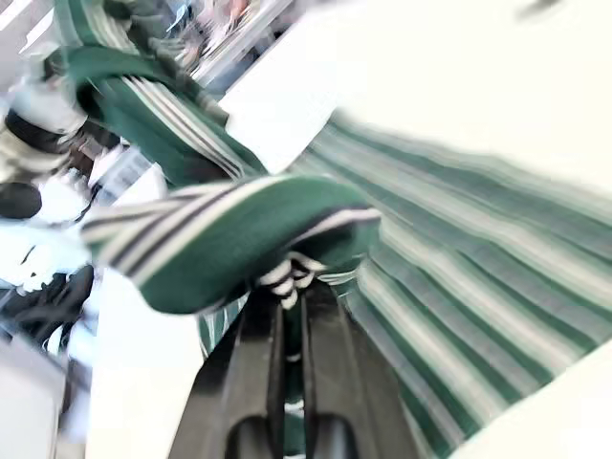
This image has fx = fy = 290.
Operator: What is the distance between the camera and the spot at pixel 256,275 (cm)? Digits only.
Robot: 7.1
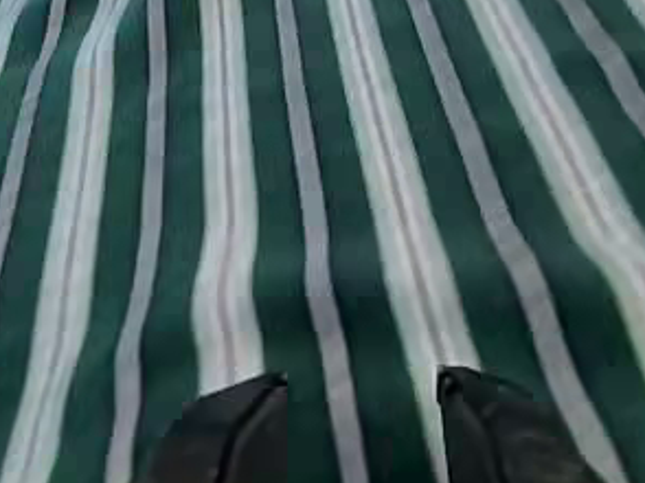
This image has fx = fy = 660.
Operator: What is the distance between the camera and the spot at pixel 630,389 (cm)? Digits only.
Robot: 11.2
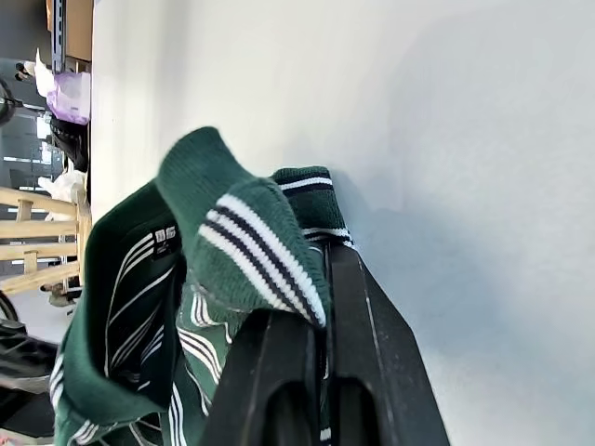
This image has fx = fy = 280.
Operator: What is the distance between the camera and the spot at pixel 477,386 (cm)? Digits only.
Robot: 7.6
